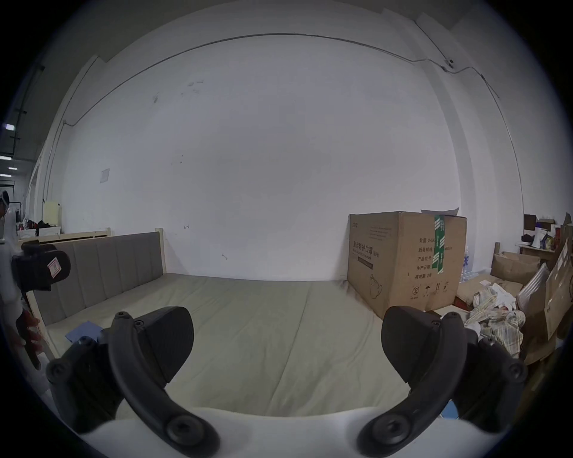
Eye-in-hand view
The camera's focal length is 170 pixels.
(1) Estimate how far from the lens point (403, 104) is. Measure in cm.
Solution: 111.7cm.
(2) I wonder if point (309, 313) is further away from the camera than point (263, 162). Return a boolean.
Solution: False
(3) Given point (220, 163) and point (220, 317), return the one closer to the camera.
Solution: Point (220, 317).
